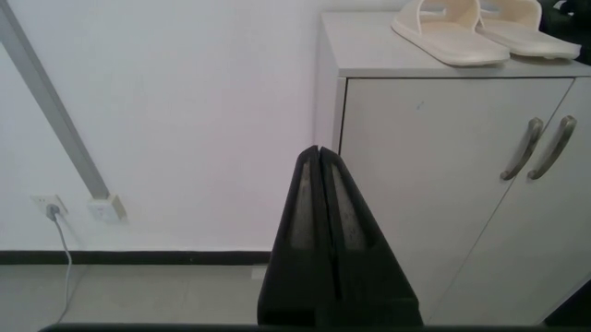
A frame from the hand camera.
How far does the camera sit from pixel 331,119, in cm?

Roughly 32.7 cm

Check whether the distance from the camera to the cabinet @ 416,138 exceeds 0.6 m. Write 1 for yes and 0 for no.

0

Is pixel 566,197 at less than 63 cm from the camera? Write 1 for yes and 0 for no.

1

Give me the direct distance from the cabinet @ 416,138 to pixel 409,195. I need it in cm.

Roughly 8.5 cm

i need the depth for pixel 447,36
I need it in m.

Roughly 0.302 m

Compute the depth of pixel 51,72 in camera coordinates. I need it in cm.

Roughly 52.5 cm

